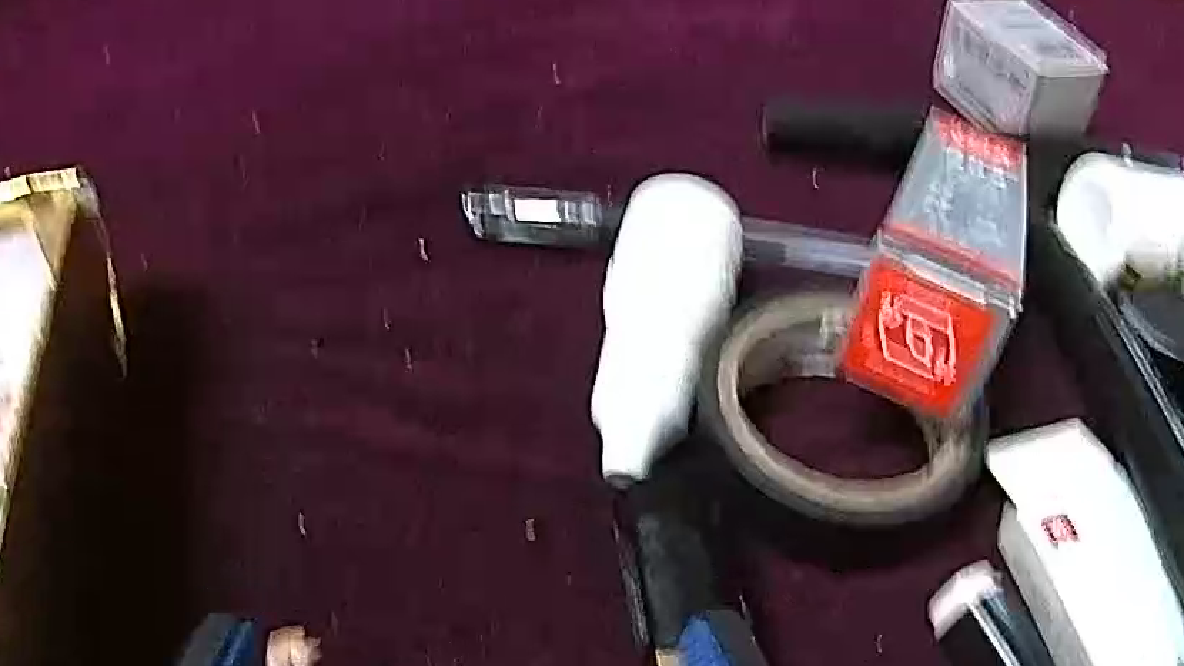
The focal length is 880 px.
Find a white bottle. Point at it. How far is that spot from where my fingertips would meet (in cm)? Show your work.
Where the fingertips would meet: pixel (462, 642), depth ≈ 13.1 cm
White bottle: pixel (669, 288), depth ≈ 16.8 cm
Forward = object depth − fingertip depth = 16.8 − 13.1 = 3.7 cm
Right of the fingertips ≈ 4.1 cm
Down from the fingertips ≈ -6.0 cm
Straight-line distance = √(forward² + right² + down²) = √(3.7² + 4.1² + (-6.0)²) = 8.2 cm
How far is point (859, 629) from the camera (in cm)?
14.1
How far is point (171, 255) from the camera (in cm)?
22.2
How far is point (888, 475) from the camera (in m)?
0.159
